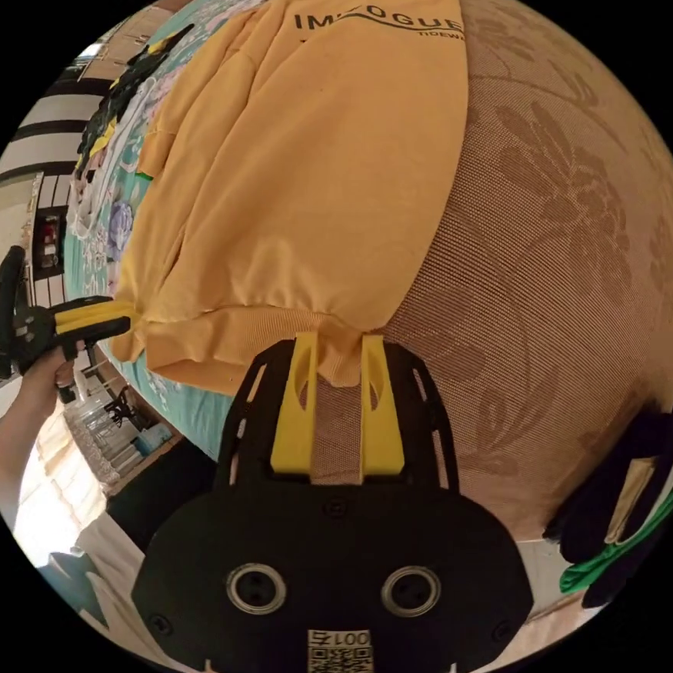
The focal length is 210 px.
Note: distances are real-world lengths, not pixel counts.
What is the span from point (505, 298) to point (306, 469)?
163 millimetres

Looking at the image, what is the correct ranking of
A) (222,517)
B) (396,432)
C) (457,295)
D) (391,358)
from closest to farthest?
1. (222,517)
2. (396,432)
3. (391,358)
4. (457,295)

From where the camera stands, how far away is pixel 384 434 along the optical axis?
0.226 ft

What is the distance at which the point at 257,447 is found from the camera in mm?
63

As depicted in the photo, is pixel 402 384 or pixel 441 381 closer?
pixel 402 384

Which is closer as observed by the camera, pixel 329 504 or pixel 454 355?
pixel 329 504

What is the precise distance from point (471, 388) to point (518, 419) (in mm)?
72

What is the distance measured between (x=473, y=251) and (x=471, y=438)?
17.0cm

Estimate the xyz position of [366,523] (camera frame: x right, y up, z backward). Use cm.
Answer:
(0.7, -4.5, -4.0)

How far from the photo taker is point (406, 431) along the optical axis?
69mm

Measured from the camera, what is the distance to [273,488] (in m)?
0.047

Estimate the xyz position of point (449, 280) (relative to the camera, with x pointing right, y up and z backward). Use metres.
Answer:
(0.078, 0.039, -0.135)

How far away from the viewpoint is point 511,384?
0.477 feet

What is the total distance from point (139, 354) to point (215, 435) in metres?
0.192

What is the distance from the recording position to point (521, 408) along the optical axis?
15.0cm

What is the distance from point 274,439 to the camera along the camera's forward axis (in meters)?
0.067

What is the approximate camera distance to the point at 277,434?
6.8 cm

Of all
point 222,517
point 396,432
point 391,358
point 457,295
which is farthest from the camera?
point 457,295

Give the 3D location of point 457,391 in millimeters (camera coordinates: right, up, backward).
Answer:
(101, -46, -161)

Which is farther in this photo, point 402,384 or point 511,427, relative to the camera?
point 511,427

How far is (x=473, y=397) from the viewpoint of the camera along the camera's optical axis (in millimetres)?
159

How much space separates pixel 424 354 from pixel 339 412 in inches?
3.70

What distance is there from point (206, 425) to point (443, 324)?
0.307 m
